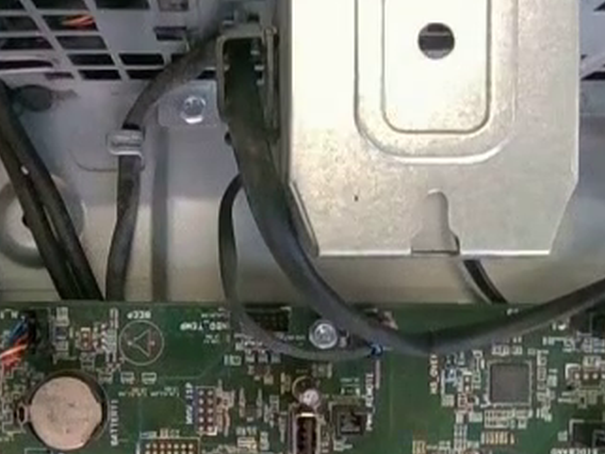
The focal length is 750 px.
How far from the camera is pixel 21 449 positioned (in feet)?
0.64

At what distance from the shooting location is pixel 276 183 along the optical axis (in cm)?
13.8

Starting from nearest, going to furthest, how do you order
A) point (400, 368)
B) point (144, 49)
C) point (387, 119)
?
1. point (387, 119)
2. point (144, 49)
3. point (400, 368)

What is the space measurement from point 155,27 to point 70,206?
0.07m

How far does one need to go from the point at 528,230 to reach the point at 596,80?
0.365 ft

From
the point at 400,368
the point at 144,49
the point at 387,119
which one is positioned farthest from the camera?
the point at 400,368

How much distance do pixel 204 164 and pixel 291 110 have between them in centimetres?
9.7

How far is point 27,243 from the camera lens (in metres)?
0.21

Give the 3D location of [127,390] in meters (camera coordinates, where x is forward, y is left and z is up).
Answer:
(0.201, 0.048, -0.045)

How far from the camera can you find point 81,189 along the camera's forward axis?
22.0 centimetres

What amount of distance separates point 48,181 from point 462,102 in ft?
0.42

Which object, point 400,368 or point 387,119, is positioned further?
point 400,368

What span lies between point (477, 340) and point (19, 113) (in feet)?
0.48

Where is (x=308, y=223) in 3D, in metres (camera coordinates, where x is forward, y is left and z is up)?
(0.127, -0.001, 0.000)

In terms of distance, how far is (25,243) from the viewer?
216 mm

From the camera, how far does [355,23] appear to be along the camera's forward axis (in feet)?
0.43

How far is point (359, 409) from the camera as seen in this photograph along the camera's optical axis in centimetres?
20.3

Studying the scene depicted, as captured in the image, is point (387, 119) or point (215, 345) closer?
point (387, 119)

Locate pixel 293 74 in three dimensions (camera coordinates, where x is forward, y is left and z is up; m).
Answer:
(0.129, 0.002, 0.025)

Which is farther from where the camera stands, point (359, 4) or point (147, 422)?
point (147, 422)

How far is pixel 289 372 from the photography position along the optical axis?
0.675 ft

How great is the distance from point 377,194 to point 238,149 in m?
0.03

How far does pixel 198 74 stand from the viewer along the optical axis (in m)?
0.19
